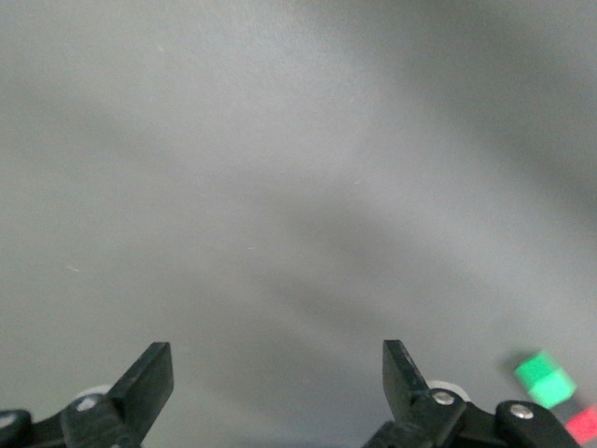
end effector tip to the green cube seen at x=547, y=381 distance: 41.9 cm
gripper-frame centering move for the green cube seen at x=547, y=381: right: 30.3 cm, then down: 14.3 cm
